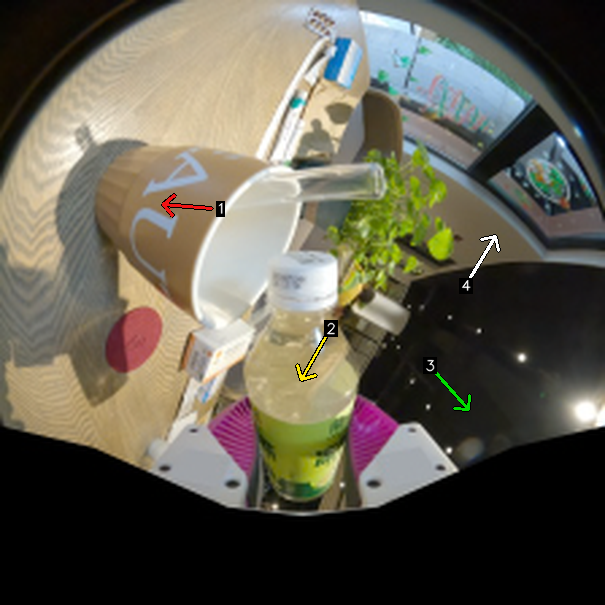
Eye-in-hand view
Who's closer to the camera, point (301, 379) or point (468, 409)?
point (301, 379)
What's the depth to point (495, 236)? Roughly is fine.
approx. 162 centimeters
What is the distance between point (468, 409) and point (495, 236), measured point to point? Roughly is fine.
approx. 186 centimeters
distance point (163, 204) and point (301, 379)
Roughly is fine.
approx. 9 centimeters
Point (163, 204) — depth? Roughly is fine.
approx. 8 centimeters
